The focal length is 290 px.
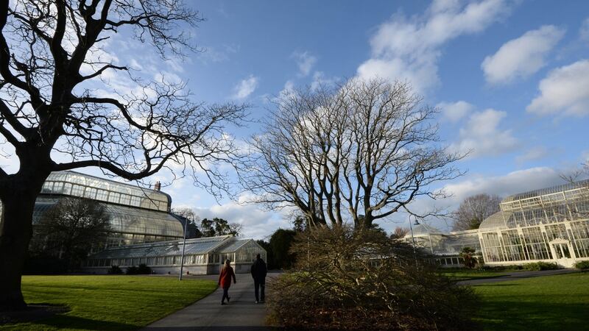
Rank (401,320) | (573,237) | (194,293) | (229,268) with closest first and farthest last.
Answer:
(401,320) < (229,268) < (194,293) < (573,237)

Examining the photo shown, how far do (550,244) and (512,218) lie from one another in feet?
19.1

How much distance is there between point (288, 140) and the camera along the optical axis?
1833cm

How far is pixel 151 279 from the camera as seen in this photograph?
22500 mm

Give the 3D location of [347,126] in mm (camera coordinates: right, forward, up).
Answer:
(3196, 17594, 2391)

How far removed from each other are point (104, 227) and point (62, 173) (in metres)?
20.2

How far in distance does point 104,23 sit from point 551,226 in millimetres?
42128

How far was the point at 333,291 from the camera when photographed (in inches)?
286

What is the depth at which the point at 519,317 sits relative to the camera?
7727 mm

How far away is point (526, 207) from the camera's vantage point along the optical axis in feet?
119

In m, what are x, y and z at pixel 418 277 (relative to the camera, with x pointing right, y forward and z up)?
(2.71, 6.34, -2.45)

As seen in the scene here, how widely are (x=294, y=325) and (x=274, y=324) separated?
1.82ft

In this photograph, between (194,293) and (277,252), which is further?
(277,252)

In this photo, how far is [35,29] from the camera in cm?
802

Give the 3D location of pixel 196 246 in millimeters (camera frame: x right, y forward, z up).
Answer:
(-13153, 38781, -10788)

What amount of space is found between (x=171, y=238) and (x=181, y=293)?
51.1m

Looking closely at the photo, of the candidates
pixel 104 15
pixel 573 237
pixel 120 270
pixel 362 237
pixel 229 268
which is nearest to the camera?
pixel 362 237

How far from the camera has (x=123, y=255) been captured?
144 ft

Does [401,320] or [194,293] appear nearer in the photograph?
[401,320]

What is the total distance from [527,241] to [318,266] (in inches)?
1426

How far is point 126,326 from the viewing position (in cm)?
700

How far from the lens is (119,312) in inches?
336

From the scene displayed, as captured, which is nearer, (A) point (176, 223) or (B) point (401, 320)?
(B) point (401, 320)
